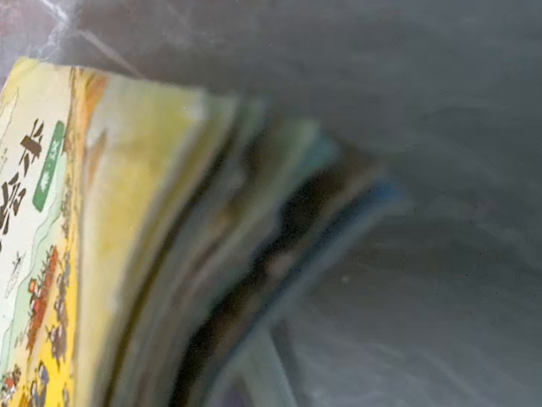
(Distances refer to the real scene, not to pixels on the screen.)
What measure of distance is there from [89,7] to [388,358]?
204 millimetres

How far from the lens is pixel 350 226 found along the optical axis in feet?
0.478

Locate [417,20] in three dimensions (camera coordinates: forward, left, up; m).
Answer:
(0.124, -0.028, 0.037)

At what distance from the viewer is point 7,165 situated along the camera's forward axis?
18.2 cm

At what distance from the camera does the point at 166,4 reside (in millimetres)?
193

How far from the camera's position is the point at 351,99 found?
0.459 ft

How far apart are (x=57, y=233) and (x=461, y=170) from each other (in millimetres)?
104

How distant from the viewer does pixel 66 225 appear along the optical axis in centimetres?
14.1

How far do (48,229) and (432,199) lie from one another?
10.6 cm

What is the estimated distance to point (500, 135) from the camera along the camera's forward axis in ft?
0.384

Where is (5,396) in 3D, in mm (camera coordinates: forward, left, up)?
(142, 80, -58)

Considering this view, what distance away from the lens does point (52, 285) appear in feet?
0.462

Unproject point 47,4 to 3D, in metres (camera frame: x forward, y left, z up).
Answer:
(0.294, 0.138, 0.121)

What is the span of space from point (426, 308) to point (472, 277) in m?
0.013

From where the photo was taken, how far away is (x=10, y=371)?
0.144m

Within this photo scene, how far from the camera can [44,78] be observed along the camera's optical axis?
0.602ft
